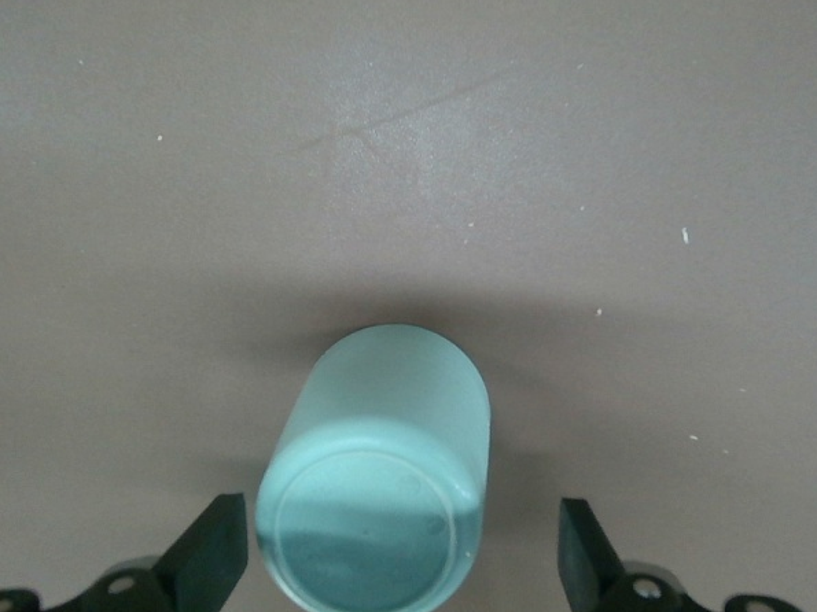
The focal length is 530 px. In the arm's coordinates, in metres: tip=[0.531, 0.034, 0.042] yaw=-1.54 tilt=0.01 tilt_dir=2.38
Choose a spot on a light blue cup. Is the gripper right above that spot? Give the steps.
Light blue cup: pixel (371, 501)
Spot straight below the gripper: (407, 511)
Gap right in the image ≈ -0.006 m
Gap up in the image ≈ 0.020 m
Image right, in the arm's axes = (cos(yaw), sin(yaw)) = (cos(-1.54), sin(-1.54)) = (0.031, -1.000)
Image up, in the arm's axes = (-sin(yaw), cos(yaw)) = (1.000, 0.031)
Move = gap right × image right + gap up × image up = -0.006 × (0.031, -1.000) + 0.020 × (1.000, 0.031) = (0.020, 0.007) m
Goal = tip + move = (0.531, 0.034) + (0.020, 0.007) = (0.551, 0.041) m
Distance to move = √(0.020² + 0.007²) = 0.021 m
Lined up (within 0.02 m)? 0.021 ≥ 0.02, so no
